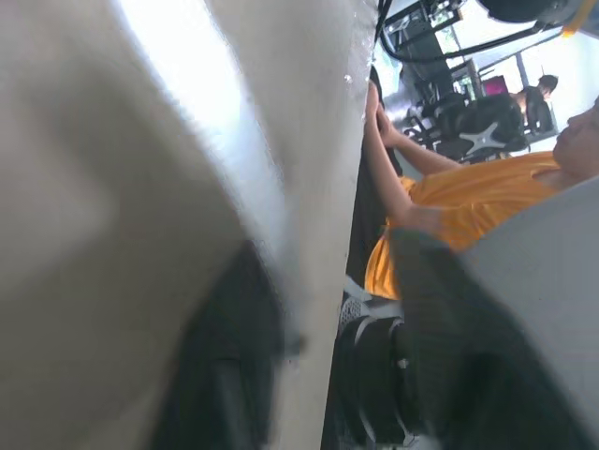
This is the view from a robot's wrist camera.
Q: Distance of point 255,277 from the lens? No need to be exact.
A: Approximately 8 cm.
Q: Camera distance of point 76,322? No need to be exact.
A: I'd estimate 7 cm.
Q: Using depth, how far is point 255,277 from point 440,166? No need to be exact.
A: 98 cm or so.
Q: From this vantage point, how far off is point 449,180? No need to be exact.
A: It's about 94 cm away.
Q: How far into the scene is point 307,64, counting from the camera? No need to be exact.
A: Close to 17 cm.
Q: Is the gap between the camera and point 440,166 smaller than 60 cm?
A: no
